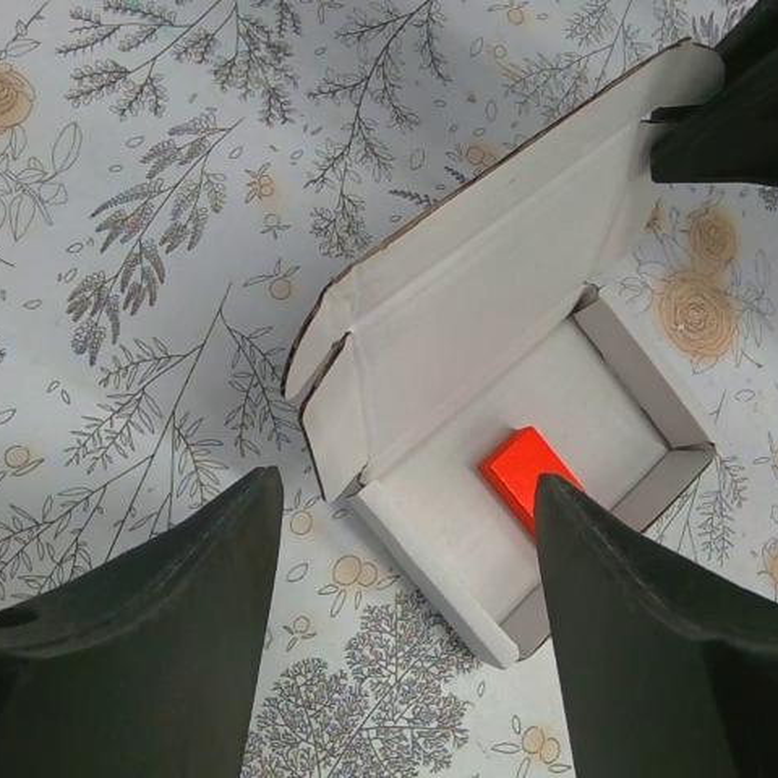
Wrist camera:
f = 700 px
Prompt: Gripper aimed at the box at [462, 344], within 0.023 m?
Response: No

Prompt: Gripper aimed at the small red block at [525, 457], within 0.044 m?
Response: No

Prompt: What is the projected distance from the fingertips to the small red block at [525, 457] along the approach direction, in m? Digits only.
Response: 0.072

